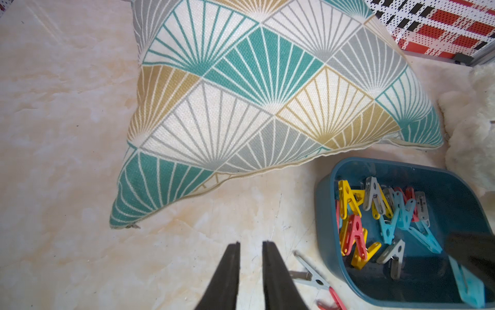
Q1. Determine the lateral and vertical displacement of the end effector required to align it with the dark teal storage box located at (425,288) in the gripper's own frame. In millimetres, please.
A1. It's 252 mm right and 186 mm down in the gripper's frame.

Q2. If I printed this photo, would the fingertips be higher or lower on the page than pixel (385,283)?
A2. The fingertips are higher in the photo.

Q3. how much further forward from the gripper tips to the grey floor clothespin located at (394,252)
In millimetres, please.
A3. It's 110 mm.

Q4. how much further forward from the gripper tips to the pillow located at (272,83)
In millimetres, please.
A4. It's 112 mm.

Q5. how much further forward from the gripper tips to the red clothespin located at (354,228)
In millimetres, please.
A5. It's 118 mm.

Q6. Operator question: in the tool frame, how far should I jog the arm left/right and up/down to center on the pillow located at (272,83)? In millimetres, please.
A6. Aligning the claw with the pillow located at (272,83) in the tool frame takes 22 mm right and 69 mm up.

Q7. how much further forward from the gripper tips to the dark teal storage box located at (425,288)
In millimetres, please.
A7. It's 77 mm.

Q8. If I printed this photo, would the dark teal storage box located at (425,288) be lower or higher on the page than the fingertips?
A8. In the photo, the dark teal storage box located at (425,288) appears lower than the fingertips.

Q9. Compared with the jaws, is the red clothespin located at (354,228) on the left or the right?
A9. I'd say right.

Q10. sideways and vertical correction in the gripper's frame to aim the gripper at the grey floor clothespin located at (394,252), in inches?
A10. The alignment correction needed for the grey floor clothespin located at (394,252) in the gripper frame is 8.8 in right and 6.3 in down.

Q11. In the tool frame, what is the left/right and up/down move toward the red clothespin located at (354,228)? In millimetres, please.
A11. To center the red clothespin located at (354,228) on the tool axis, the gripper moves 155 mm right and 120 mm down.

